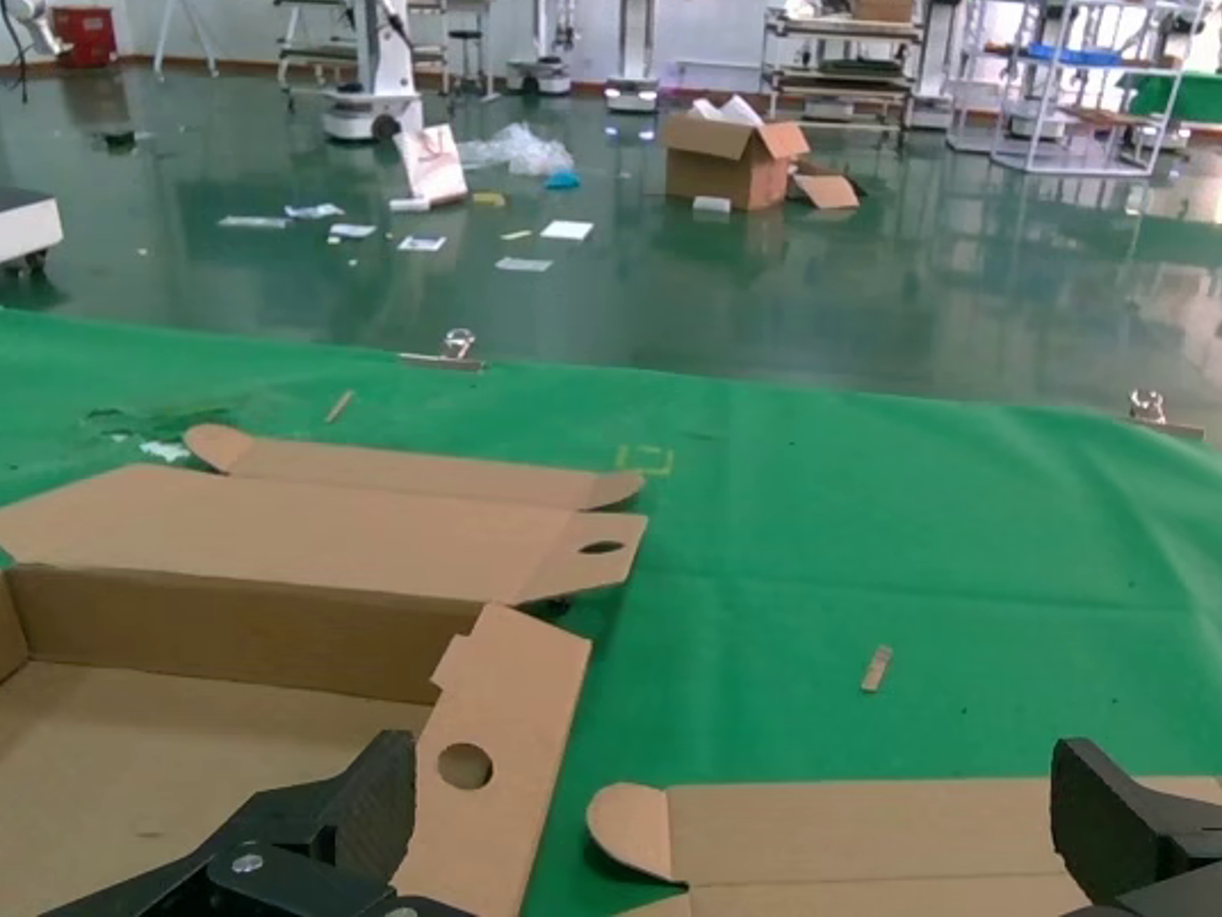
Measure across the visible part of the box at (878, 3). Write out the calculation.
Actual size ≈ 35.6 cm
Opposite edges: (853, 3), (913, 3)
Apparent size = 913 - 853 = 60 px
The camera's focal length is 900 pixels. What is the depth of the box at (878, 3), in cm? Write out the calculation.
Depth = focal length * actual size / apparent size = 900 * 35.6 / 60 = 534.0 cm
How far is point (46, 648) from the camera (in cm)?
41.3
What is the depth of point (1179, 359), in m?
2.838
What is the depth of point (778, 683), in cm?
43.7
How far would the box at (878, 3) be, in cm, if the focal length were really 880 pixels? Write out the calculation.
Depth = focal length * actual size / apparent size = 880 * 35.6 / 60 = 522.1 cm
